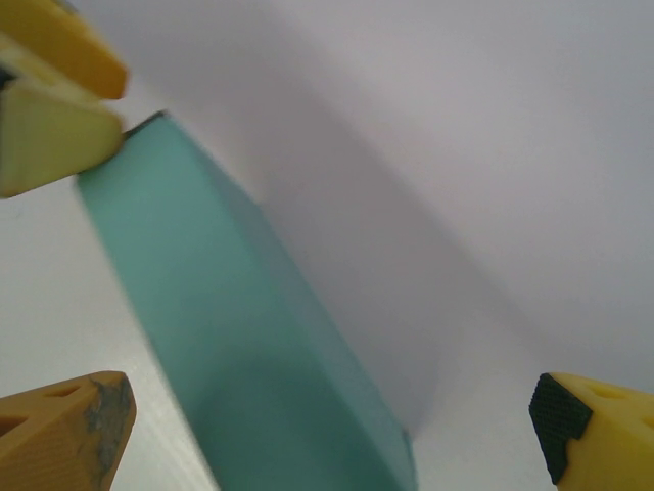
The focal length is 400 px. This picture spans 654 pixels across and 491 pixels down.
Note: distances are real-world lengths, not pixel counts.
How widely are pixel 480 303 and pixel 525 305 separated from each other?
22 mm

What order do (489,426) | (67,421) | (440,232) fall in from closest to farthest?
(67,421) < (489,426) < (440,232)

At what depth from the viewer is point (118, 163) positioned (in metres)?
0.143

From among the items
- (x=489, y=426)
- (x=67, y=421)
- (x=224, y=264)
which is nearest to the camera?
(x=67, y=421)

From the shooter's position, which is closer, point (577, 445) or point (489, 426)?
point (577, 445)

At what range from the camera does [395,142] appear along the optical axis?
236 millimetres

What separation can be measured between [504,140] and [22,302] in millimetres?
308

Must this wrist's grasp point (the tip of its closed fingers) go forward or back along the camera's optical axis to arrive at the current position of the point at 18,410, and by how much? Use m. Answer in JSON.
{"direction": "back", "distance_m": 0.020}

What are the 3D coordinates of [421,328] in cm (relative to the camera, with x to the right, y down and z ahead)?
(4.8, 4.4, 20.7)

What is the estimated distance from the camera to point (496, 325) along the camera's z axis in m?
0.202

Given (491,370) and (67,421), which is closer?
(67,421)

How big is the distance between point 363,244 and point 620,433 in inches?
6.40

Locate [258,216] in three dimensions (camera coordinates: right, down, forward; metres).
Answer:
(-0.041, -0.016, 0.231)

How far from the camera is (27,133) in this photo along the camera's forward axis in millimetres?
115

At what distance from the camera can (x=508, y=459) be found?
0.610 feet

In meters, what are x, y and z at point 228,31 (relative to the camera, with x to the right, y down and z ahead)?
(-0.070, -0.149, 0.277)

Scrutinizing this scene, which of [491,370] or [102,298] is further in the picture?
[102,298]

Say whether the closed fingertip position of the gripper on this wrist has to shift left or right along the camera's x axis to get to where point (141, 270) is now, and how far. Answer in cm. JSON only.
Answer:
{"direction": "left", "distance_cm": 6.3}

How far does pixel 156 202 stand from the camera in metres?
0.136

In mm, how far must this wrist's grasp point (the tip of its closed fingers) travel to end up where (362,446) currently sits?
25

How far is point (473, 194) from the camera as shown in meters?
0.221

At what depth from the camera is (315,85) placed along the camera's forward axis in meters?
0.254

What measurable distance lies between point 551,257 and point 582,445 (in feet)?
0.487

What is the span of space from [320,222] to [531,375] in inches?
5.30

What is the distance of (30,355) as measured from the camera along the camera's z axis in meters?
0.238

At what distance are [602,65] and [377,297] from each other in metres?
0.186

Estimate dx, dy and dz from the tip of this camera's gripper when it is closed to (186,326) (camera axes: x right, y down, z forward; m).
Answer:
(-0.045, -0.010, 0.029)
